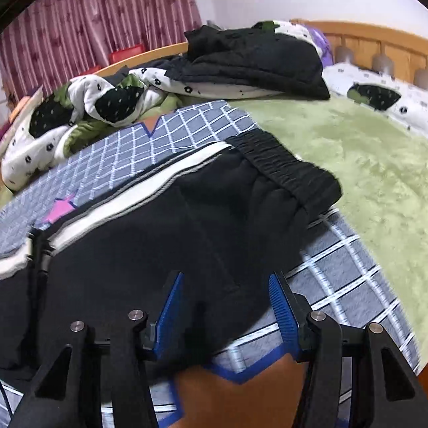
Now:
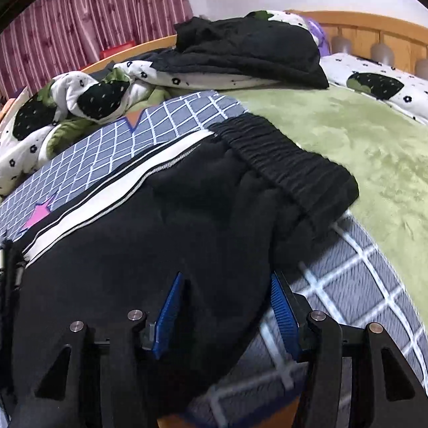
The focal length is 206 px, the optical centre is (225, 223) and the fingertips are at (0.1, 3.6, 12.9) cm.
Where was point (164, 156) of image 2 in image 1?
[189, 162]
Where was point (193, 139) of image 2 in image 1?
[214, 149]
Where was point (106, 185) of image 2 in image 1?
[134, 184]
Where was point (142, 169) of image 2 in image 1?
[169, 172]
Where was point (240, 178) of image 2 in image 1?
[253, 182]
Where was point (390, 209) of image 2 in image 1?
[373, 208]
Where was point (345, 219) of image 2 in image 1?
[332, 215]
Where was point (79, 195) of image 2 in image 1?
[105, 192]
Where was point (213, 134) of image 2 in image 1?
[230, 146]
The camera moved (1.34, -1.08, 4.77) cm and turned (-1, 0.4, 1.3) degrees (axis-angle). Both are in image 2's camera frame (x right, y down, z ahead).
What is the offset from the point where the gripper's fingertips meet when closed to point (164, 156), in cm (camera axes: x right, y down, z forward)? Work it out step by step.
In image 1: (189, 162)
Lens distortion: too large to triangulate
Depth by eye ≈ 18.9 cm
Right of the camera ≈ -6.0 cm
Down from the camera ≈ -6.6 cm
Offset = (right, down, depth) − fingertips = (-6.0, -6.6, 18.9) − (0.1, 3.6, 12.9) = (-6.1, -10.2, 6.0) cm
Would the fingertips close on that exact spot? no
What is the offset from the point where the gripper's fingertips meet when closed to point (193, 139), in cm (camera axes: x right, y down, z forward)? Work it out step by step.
In image 1: (214, 149)
Lens distortion: small
Corrected for the turn = (214, 149) rotated by (1, -0.4, -1.3) degrees = (211, 145)
Parallax in x = 211 − 193 = 18 px
Pixels from centre = 211 − 225 = -14 px
Depth = (focal length × move right − pixels from centre × move ahead) ÷ parallax = (206 × 1.34 − (-14) × 4.77) ÷ 18 = (276.04 − (-66.78)) ÷ 18 = 342.82 ÷ 18 = 19.0 cm
Right of the camera ≈ -3.2 cm
Down from the camera ≈ -8.4 cm
Offset = (right, down, depth) − fingertips = (-3.2, -8.4, 19.0) − (0.1, 3.6, 12.9) = (-3.3, -12.0, 6.1) cm
Would the fingertips close on that exact spot? no
